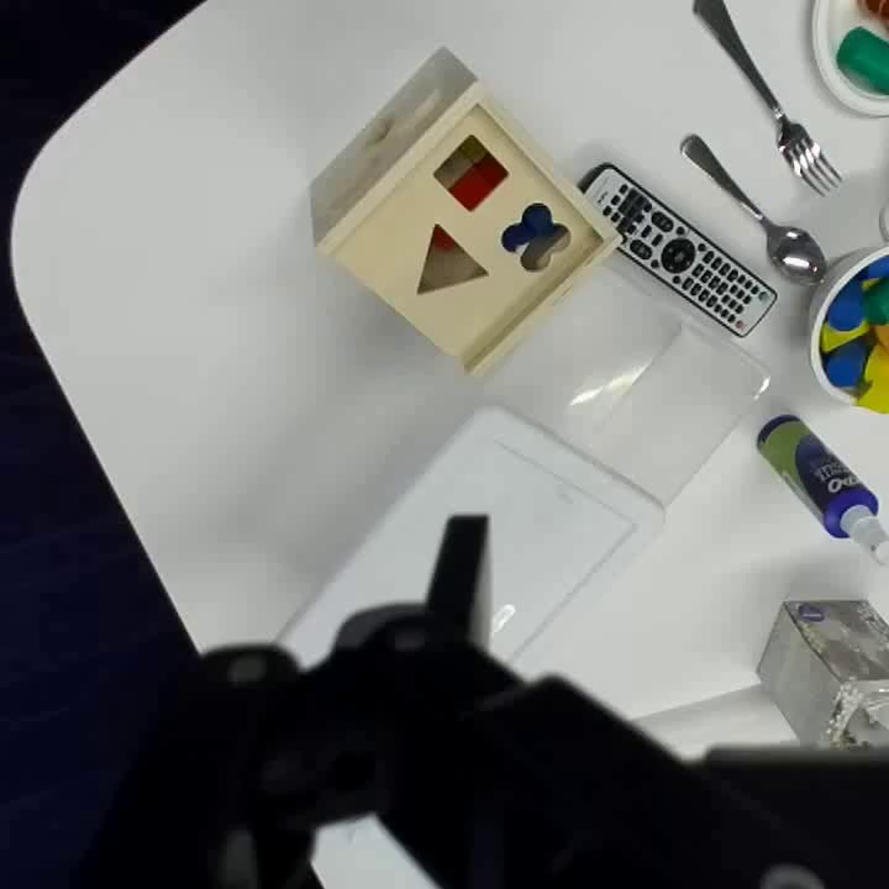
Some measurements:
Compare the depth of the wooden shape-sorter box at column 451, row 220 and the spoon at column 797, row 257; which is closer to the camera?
wooden shape-sorter box
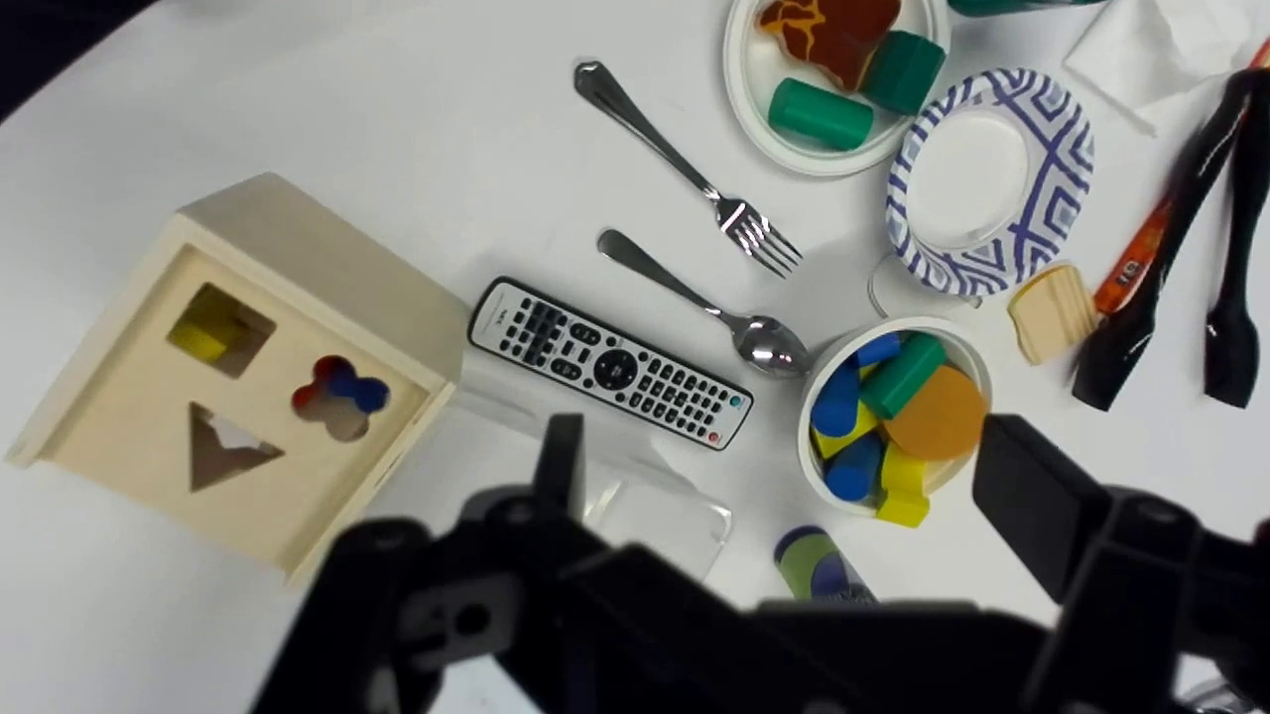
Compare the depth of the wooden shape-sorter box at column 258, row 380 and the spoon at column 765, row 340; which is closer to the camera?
wooden shape-sorter box
